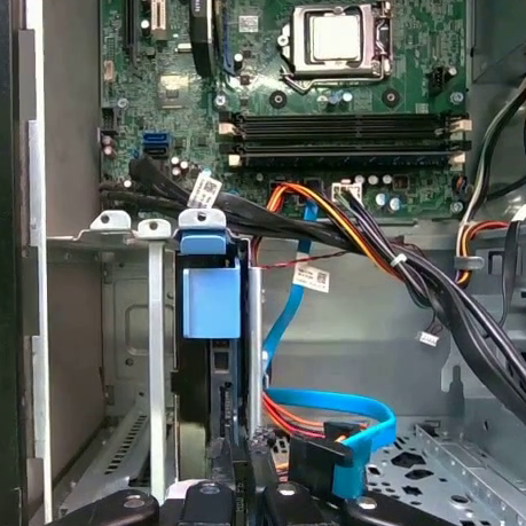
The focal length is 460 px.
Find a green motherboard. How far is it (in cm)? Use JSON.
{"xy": [155, 88], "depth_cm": 30.5}
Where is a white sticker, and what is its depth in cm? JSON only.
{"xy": [309, 277], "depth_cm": 26.7}
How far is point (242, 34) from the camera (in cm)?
30.4
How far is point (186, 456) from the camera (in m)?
0.18
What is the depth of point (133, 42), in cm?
29.9
